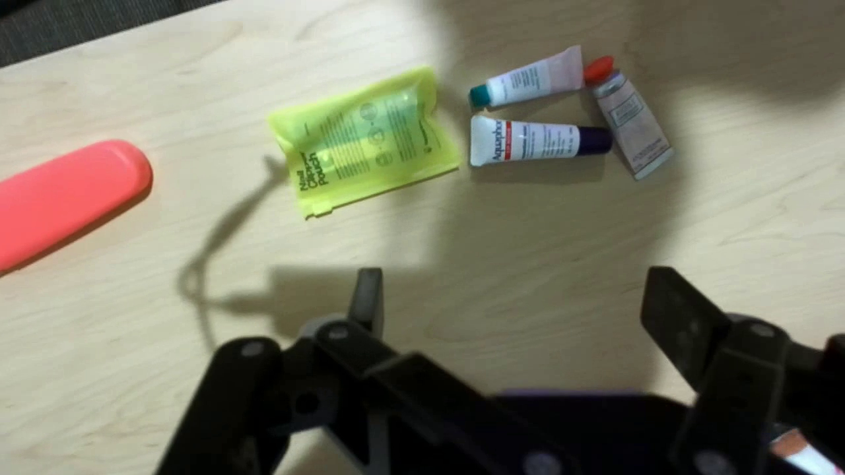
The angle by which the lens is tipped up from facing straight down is 17 degrees.
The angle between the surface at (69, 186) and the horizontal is 13 degrees.
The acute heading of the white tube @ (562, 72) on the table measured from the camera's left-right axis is 20 degrees.
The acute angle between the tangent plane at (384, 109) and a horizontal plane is 17 degrees.
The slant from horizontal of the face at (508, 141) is 10 degrees.
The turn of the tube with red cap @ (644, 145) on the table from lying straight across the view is 54 degrees.
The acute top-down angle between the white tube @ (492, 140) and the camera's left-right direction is 0 degrees.
